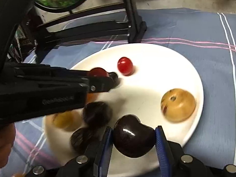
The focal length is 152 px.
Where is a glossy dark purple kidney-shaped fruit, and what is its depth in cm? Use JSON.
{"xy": [133, 135], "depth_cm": 10.8}
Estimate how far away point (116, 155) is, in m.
0.18
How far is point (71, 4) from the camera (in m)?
0.33
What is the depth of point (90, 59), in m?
0.31
